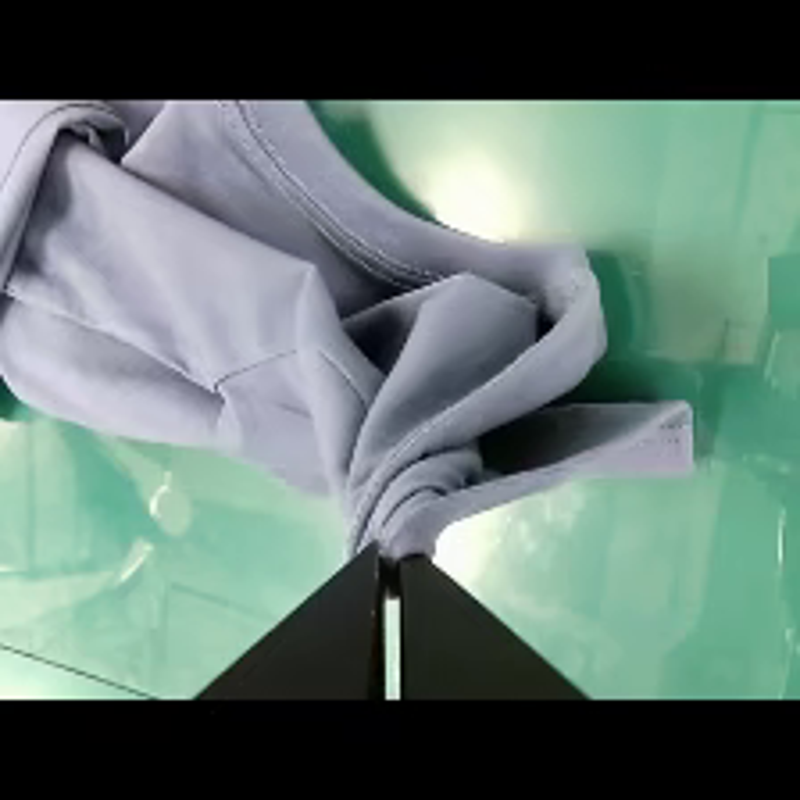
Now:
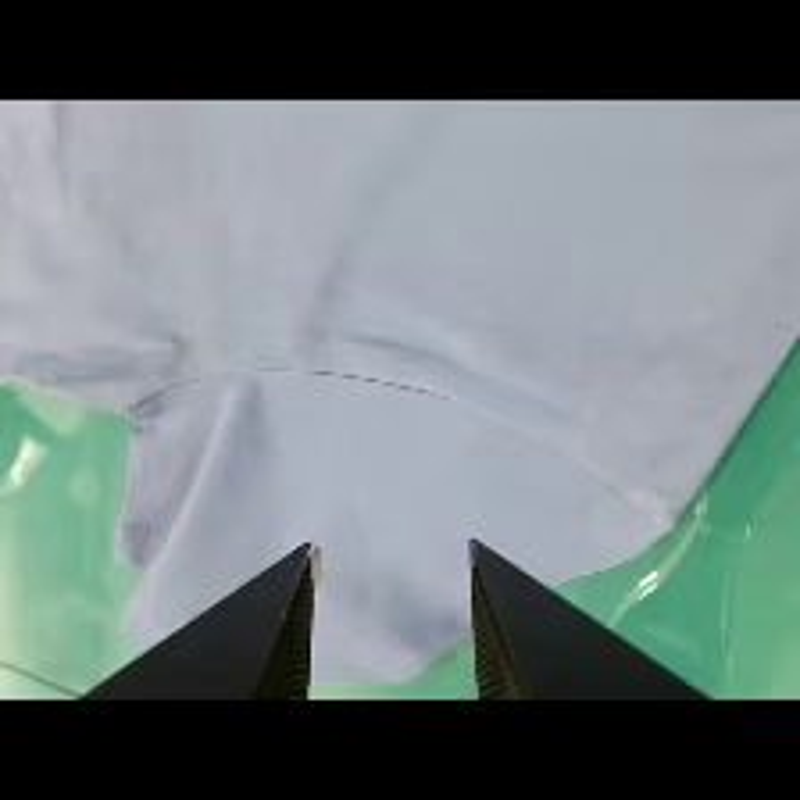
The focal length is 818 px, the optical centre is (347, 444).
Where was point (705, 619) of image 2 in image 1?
out of view
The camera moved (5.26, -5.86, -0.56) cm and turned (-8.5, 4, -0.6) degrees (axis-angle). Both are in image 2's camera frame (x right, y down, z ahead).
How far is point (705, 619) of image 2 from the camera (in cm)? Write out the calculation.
Same point in image 1: out of view, so can't triangulate
Depth by eye ≈ 32.2 cm
